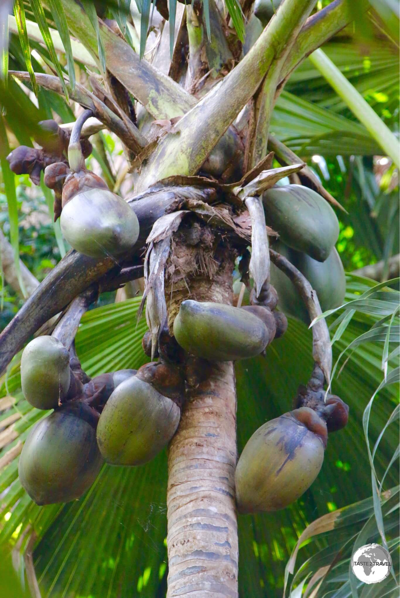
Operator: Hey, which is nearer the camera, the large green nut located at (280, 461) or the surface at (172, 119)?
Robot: The large green nut located at (280, 461)
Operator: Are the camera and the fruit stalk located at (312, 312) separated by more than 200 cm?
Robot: Yes
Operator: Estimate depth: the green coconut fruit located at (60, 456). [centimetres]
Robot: 289.8 cm
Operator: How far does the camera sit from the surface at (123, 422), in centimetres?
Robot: 287.4 cm
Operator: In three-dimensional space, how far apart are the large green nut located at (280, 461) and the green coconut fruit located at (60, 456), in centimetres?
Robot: 68.5 cm
